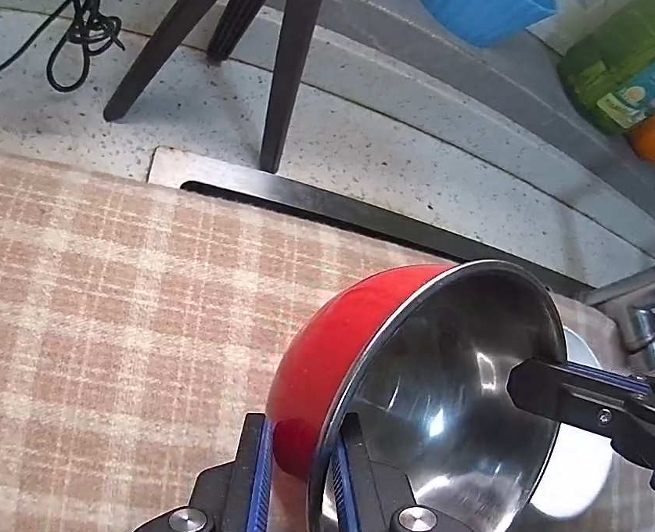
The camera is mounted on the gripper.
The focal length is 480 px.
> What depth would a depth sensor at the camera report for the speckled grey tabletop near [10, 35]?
25.4 cm
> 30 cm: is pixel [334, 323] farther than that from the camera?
Nope
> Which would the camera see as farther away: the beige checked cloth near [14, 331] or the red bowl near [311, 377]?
The beige checked cloth
